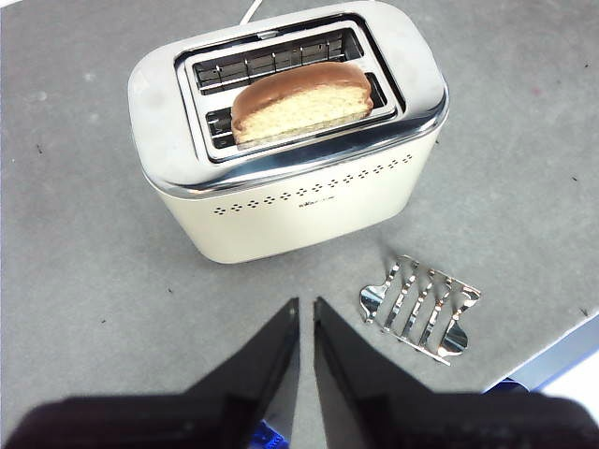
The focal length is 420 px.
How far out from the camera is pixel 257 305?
453mm

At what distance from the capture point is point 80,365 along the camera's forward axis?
17.04 inches

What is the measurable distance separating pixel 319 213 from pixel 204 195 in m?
0.115

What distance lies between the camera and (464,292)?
45.2 cm

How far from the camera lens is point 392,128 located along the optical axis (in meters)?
0.320

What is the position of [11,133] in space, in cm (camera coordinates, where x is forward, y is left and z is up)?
(54.9, 37.9, 11.8)

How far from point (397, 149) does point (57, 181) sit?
0.418 meters

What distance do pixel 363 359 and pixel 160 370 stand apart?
39.2cm

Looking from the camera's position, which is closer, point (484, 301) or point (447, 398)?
point (447, 398)

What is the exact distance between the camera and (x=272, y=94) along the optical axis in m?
0.288

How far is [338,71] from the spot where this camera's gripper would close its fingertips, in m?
0.210

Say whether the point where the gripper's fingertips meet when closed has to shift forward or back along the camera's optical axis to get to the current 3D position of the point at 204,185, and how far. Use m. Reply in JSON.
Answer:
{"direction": "forward", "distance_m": 0.165}

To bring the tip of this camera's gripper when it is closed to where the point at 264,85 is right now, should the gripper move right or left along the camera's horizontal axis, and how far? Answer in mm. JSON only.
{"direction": "left", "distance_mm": 29}

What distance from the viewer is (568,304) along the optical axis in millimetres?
446

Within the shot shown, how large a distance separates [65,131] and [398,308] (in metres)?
0.467

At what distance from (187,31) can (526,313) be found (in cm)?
54.3

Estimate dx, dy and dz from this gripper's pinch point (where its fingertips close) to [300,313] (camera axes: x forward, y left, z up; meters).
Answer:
(0.315, 0.006, -0.067)

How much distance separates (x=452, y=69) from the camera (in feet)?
1.872

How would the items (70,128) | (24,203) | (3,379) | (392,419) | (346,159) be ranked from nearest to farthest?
(392,419)
(346,159)
(3,379)
(24,203)
(70,128)

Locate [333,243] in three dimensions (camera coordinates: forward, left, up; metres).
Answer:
(0.474, -0.030, -0.021)

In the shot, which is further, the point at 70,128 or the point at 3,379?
the point at 70,128

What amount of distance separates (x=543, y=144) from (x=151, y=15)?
54.2cm

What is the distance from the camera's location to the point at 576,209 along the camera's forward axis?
1.599ft

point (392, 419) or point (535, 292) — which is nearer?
point (392, 419)

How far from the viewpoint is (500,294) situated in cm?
45.2

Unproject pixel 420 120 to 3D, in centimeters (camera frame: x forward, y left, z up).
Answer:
(32.5, -8.7, 8.0)

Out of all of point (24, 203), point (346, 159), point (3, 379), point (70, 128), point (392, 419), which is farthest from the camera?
point (70, 128)
